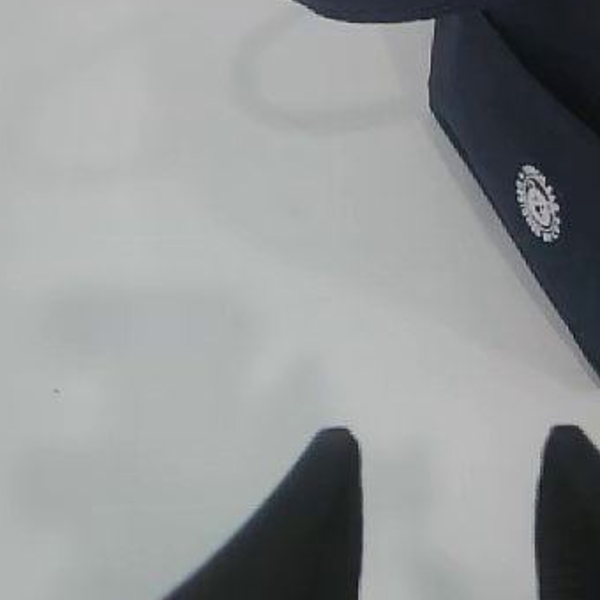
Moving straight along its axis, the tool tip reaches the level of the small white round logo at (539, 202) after 266 millimeters.
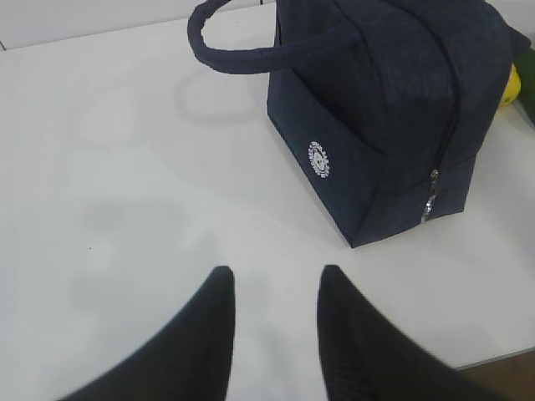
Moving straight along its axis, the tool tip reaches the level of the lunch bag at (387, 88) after 174 millimeters.
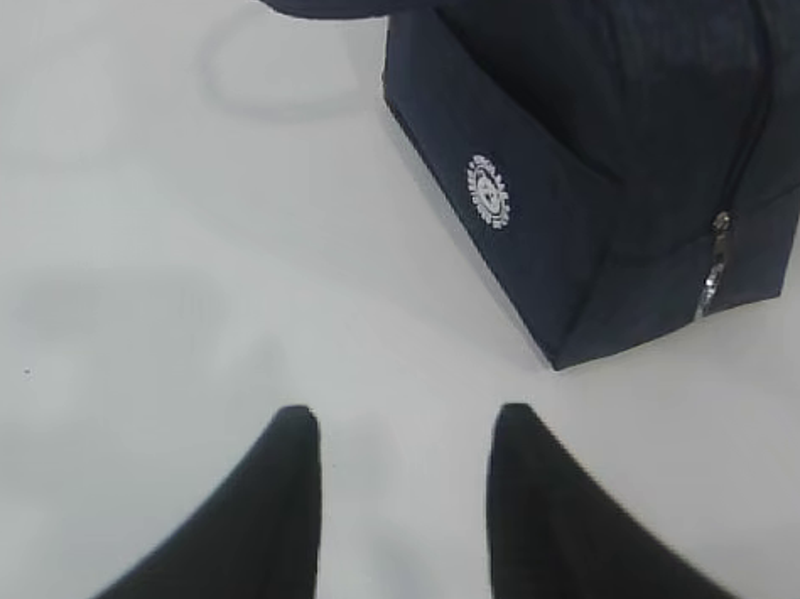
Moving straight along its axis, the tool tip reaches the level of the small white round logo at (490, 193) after 265 millimeters.
